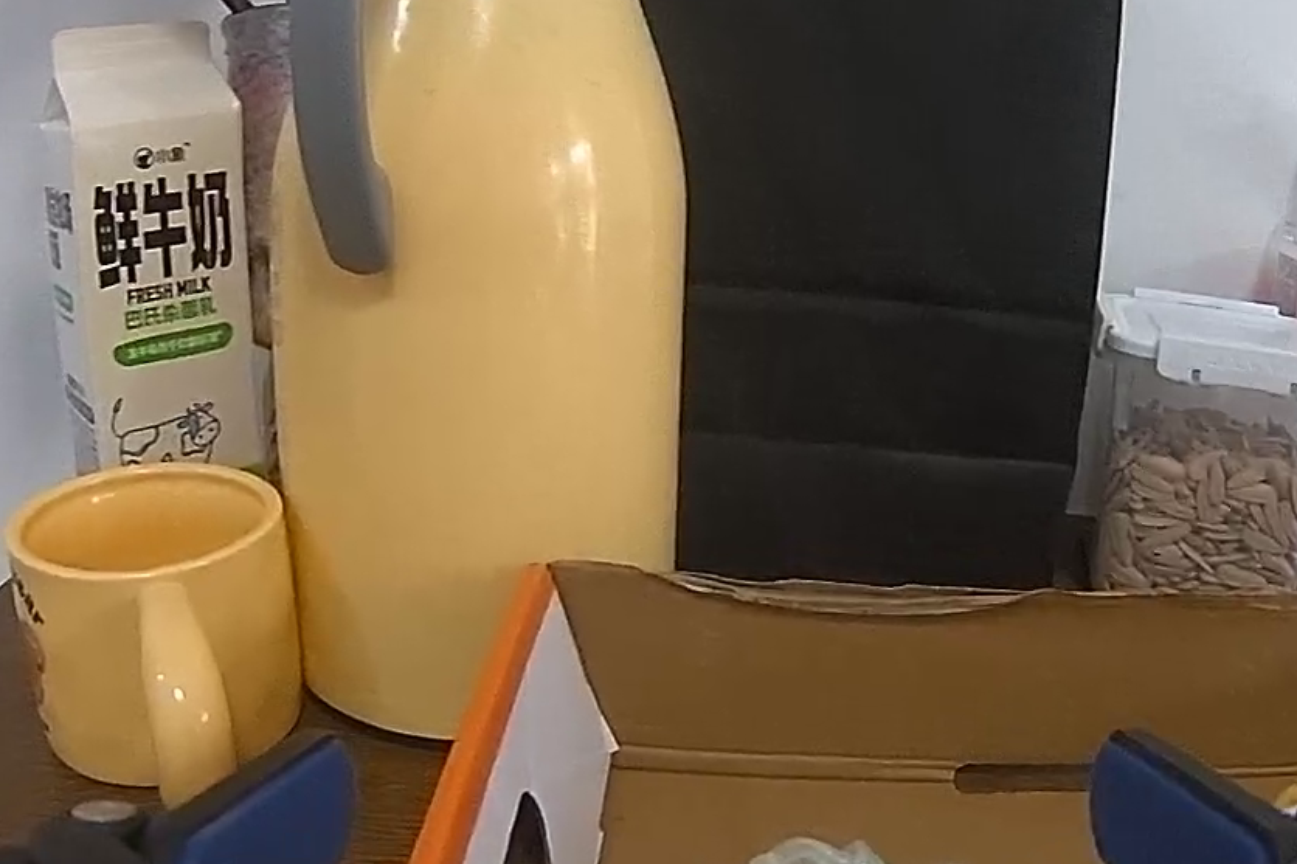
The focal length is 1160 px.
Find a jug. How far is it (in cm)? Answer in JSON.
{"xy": [478, 157], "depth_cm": 31.4}
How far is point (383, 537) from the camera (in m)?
0.345
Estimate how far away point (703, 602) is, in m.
0.340
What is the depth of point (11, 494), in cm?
63.3
